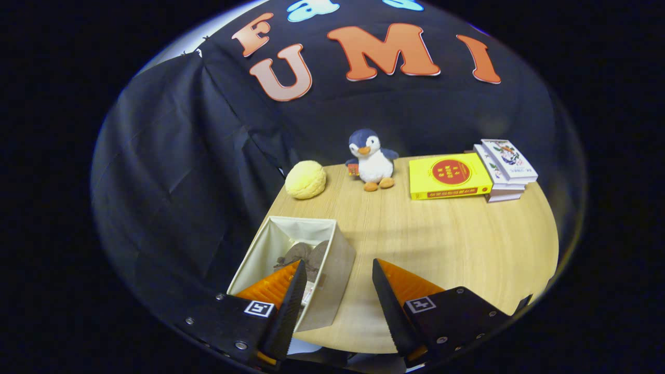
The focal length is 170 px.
On a slide of this picture viewed from its reverse side, which way from the yellow round plush at x=305, y=179 is the yellow book at x=449, y=178, left or right?
Left
Turn the picture a quarter turn counterclockwise: would the yellow round plush at x=305, y=179 be above or below the yellow book at x=449, y=178?
Below
